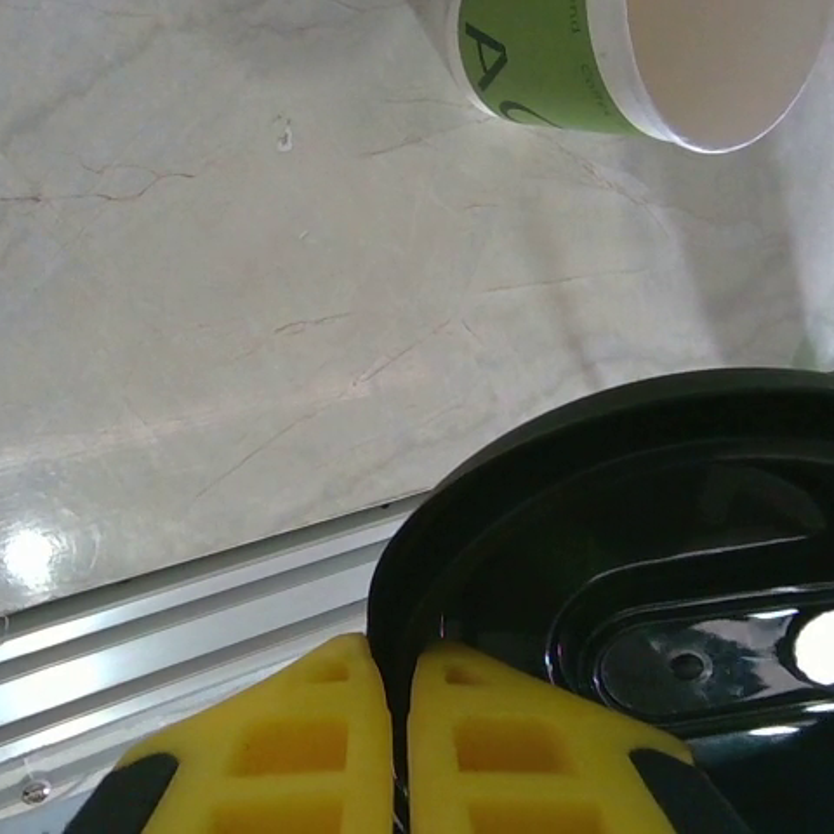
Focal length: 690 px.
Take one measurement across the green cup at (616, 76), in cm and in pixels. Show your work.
True span ≈ 12.2 cm
Endpoints: (456, 76), (807, 76)
Span in pixels = 807 - 456 = 351 px
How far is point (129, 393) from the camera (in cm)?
25.8
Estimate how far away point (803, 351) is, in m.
0.436
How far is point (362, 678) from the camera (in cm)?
7.7
